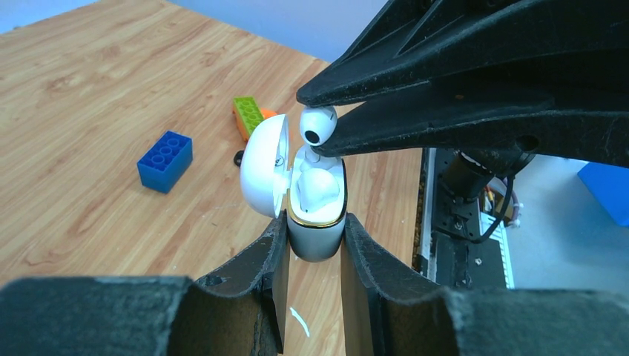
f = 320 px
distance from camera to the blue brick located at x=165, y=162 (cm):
37.3
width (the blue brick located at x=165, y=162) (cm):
4.6
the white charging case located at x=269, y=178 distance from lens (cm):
10.6
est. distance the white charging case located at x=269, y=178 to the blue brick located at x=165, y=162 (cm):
31.5
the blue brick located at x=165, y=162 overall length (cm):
7.5
